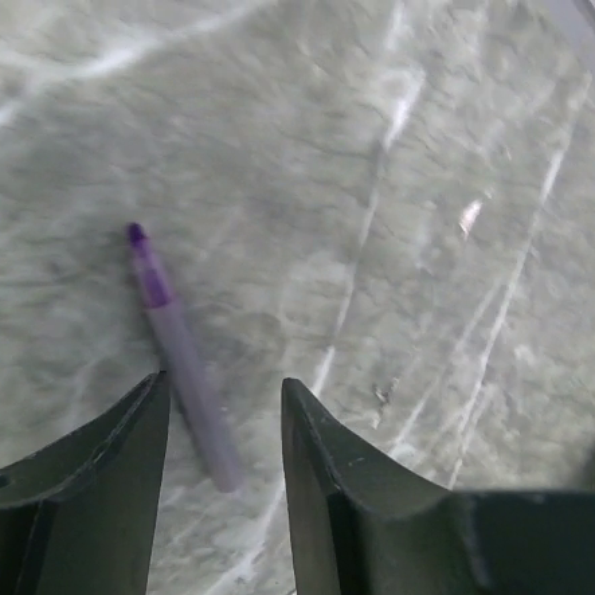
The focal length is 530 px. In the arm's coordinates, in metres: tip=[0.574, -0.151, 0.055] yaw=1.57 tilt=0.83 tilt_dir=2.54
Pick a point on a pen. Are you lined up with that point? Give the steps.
Pen: at (202, 408)
Spot straight below the gripper: (187, 365)
Error right in the picture ≈ 0.005 m
Error up in the picture ≈ -0.016 m
Picture right, in the arm's axes = (cos(yaw), sin(yaw)) = (cos(1.57), sin(1.57)) = (0.001, 1.000)
Picture up, in the arm's axes = (-sin(yaw), cos(yaw)) = (-1.000, 0.001)
Move = error right × picture right + error up × picture up = 0.005 × (0.001, 1.000) + (-0.016) × (-1.000, 0.001) = (0.016, 0.005) m
Goal = tip + move = (0.574, -0.151) + (0.016, 0.005) = (0.590, -0.146) m
Distance to move = √(0.016² + 0.005²) = 0.017 m
Lined up (within 0.02 m)? 0.017 < 0.02, so yes
